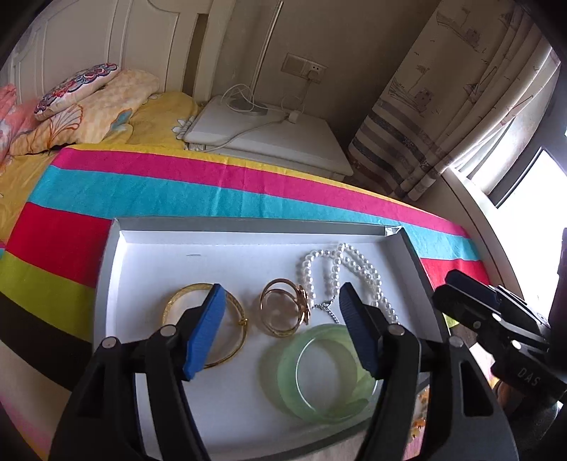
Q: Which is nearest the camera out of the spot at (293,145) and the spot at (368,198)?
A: The spot at (368,198).
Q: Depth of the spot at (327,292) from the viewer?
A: 0.184 metres.
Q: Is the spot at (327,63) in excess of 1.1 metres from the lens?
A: No.
